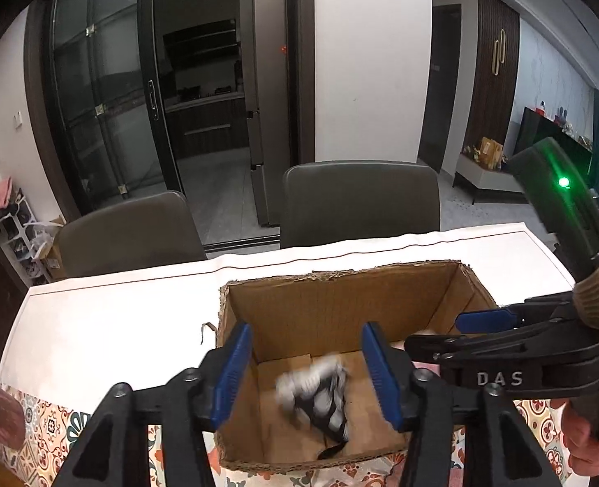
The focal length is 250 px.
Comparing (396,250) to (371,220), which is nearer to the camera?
(396,250)

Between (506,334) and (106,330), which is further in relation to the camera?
(106,330)

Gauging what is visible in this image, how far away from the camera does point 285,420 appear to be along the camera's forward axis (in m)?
0.229

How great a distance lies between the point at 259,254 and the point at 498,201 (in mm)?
2780

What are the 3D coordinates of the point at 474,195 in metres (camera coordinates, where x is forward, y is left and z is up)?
(2.014, -1.701, 0.504)

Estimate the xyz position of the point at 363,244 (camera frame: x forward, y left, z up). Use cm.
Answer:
(46.9, -12.0, -0.1)

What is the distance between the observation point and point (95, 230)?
0.413 m

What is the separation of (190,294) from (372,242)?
1.126 feet

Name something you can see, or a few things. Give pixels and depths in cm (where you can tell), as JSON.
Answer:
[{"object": "tabletop", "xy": [116, 312], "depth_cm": 35.3}, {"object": "open brown cardboard box", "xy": [338, 304], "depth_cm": 23.1}, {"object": "black-and-white spotted cloth mitt", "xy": [318, 394]}]

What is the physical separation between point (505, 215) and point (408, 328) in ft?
8.472

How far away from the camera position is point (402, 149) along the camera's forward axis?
1.232m

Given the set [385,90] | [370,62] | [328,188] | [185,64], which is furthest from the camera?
[185,64]

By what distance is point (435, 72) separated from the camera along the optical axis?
2222 mm

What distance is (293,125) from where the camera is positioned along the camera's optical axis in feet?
4.011

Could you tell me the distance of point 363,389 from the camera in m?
0.255

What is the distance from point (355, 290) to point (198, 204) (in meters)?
2.111

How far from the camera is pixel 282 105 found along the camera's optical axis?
1204 millimetres

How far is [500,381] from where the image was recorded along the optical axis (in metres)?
0.065
